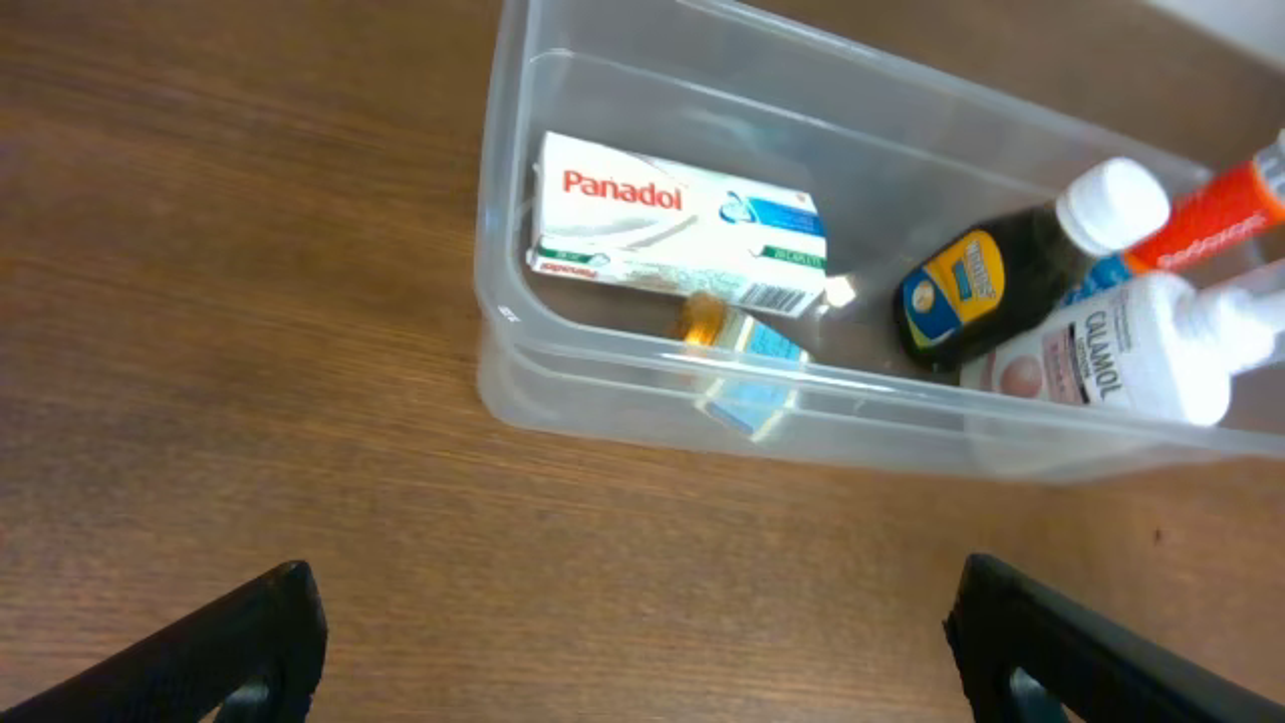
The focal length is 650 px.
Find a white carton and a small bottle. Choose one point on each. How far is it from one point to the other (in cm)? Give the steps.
White carton: at (653, 223), depth ≈ 24.8 cm
Small bottle: at (992, 282), depth ≈ 26.7 cm
Offset in the image plane ≈ 14.1 cm
Depth offset = 26.7 - 24.8 = 1.9 cm
Distance = sqrt(offset in the image plane^2 + depth offset^2) = sqrt(14.1^2 + 1.9^2) = 14.2 cm
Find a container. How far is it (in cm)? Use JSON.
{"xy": [693, 81], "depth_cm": 23.5}
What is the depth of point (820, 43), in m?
0.222
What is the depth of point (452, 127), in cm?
27.7
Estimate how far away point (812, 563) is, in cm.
26.0
